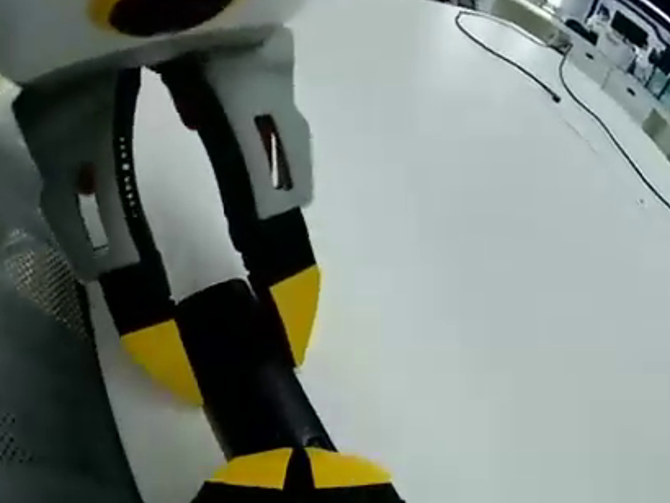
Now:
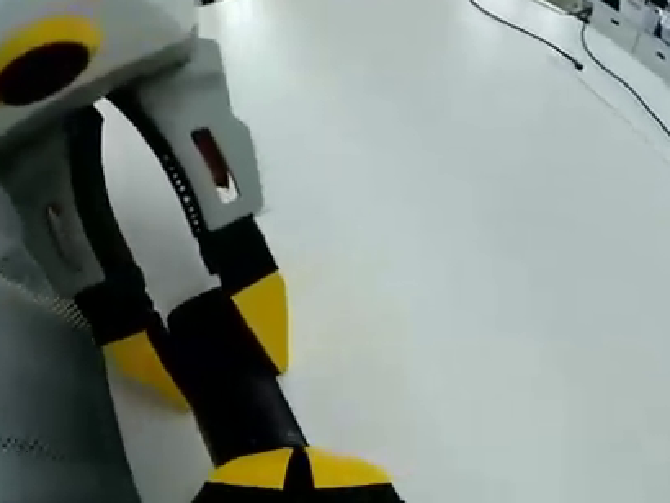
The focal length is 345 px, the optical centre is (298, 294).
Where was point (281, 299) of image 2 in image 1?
[314, 293]
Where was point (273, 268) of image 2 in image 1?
[312, 262]
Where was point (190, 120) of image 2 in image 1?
[254, 104]
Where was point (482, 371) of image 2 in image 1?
[474, 368]
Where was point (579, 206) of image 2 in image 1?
[551, 227]
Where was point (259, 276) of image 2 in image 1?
[298, 269]
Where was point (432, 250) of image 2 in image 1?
[426, 257]
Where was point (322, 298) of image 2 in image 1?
[329, 295]
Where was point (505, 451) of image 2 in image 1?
[496, 439]
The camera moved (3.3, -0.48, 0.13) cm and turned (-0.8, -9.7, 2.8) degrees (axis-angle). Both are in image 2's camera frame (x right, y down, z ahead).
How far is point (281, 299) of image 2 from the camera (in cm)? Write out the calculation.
Same point in image 1: (314, 293)
Lens distortion: small
With the camera's turn undone = (314, 293) rotated by (0.8, 9.7, -2.8) degrees = (373, 286)
Disparity in x = 373 − 281 = 92 px
Pixels from centre = 373 − 298 = 75 px
Depth = (focal length × move right − pixels from centre × move ahead) ÷ disparity = (345 × 3.3 − 75 × 0.13) ÷ 92 = (1138.5 − 9.75) ÷ 92 = 1128.75 ÷ 92 = 12.3 cm
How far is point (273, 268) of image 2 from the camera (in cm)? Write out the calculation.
Same point in image 1: (312, 262)
Lens distortion: small
With the camera's turn undone = (312, 262) rotated by (0.8, 9.7, -2.8) degrees = (370, 254)
Disparity in x = 370 − 273 = 97 px
Pixels from centre = 370 − 298 = 72 px
Depth = (focal length × move right − pixels from centre × move ahead) ÷ disparity = (345 × 3.3 − 72 × 0.13) ÷ 97 = (1138.5 − 9.36) ÷ 97 = 1129.14 ÷ 97 = 11.6 cm
